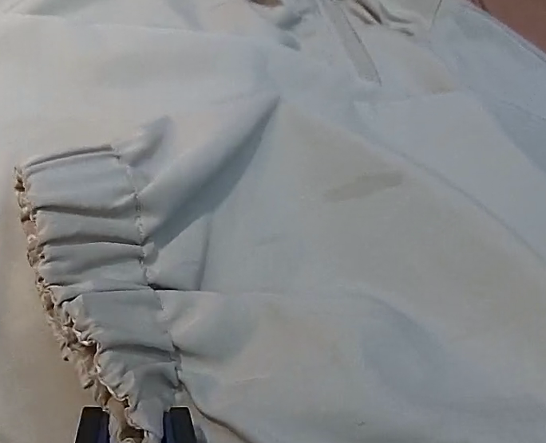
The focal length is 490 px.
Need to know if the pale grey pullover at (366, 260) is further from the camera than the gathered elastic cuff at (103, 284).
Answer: yes
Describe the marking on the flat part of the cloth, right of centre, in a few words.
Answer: a faint, darker smudge
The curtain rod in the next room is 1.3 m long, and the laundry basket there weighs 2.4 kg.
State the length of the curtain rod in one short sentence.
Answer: The curtain rod is 1.3 m long.
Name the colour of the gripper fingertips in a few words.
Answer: black
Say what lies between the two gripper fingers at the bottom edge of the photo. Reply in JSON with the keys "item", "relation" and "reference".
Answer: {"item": "frayed edge of the fabric", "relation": "between", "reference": "the two gripper fingers"}
